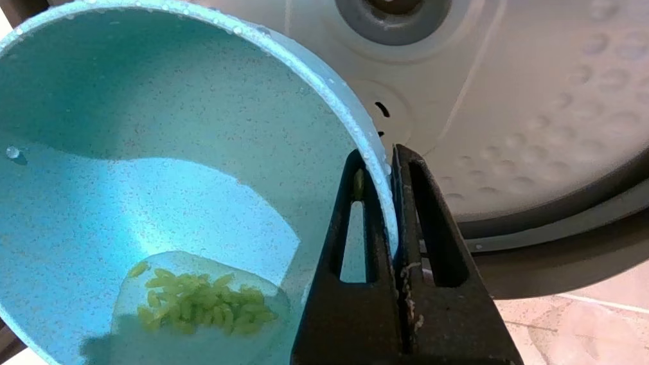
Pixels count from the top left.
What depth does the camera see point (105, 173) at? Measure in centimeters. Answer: The depth is 16.4 cm.
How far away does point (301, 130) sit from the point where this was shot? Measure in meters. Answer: Looks like 0.145 m.
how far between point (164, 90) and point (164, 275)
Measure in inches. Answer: Roughly 2.9 in.
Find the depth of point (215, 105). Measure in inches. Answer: 5.9 in or so.
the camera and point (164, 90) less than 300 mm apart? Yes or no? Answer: Yes.
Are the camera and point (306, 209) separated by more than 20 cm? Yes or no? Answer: No.
